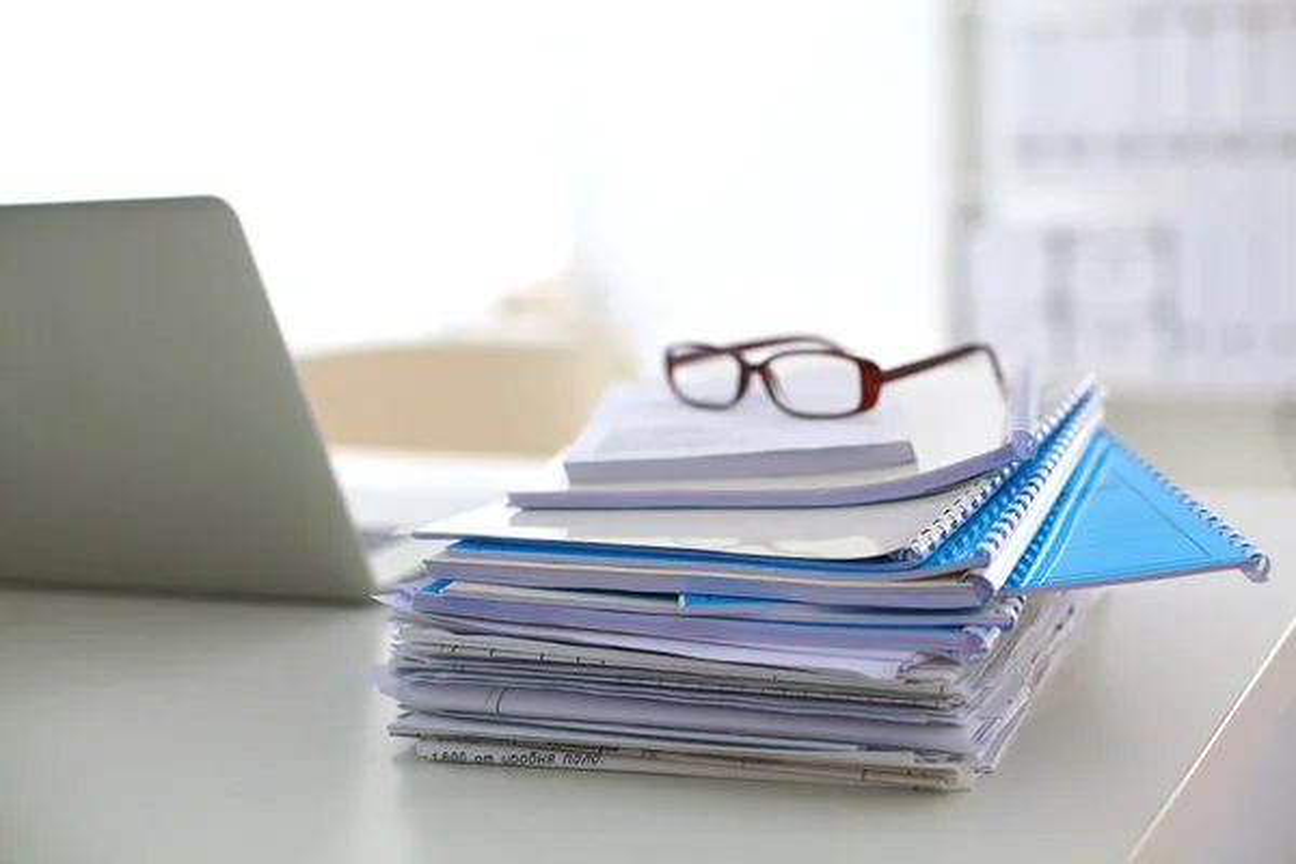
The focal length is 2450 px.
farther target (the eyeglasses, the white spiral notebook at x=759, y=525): the eyeglasses
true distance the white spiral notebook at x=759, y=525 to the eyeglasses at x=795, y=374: 282 mm
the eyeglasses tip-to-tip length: 154 mm
